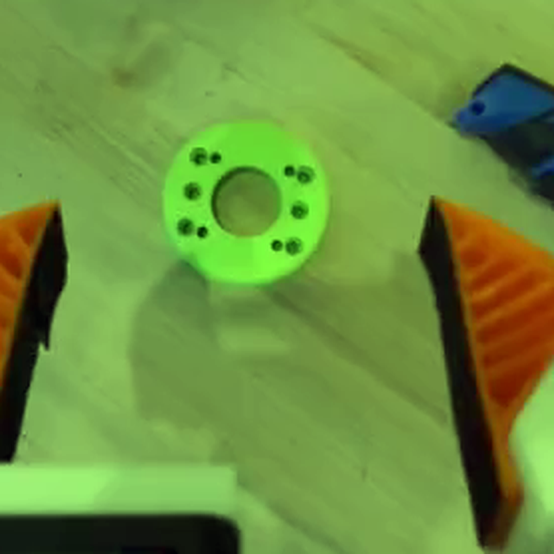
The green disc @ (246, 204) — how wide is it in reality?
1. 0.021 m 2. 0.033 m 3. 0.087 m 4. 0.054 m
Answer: 3
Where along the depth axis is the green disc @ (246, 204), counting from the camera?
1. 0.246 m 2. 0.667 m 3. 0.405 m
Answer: 3
